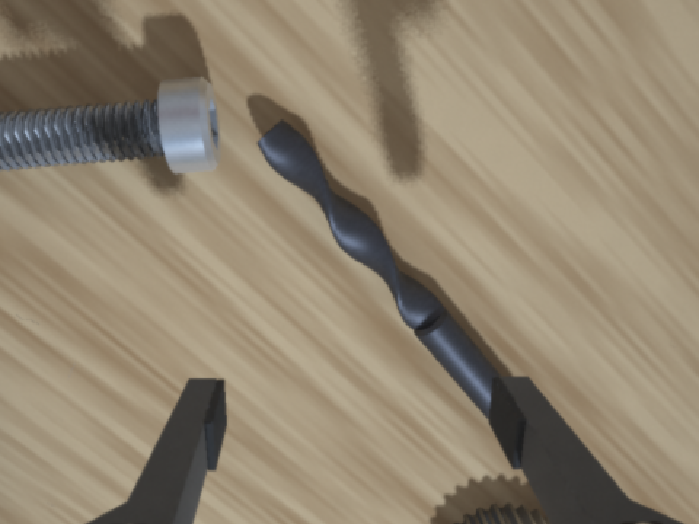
(1) Does the point at column 456, row 82 lie farther from the camera than the bolt at column 73, row 134?
Solution: Yes.
(2) distance from camera to the point at column 171, row 143, in mm? Leave out the unit.
Solution: 132
(3) What's the range from the camera to the point at column 72, row 366, in mm? Leave out the unit.
Solution: 173
(4) Give the 3D distance separating the point at column 462, row 344 and the bolt at column 73, row 134. I need it in mm. Leave out the unit.
Solution: 126
(5) depth from camera for the point at column 619, row 50
I need it in mm. Leave out the unit.
Solution: 161
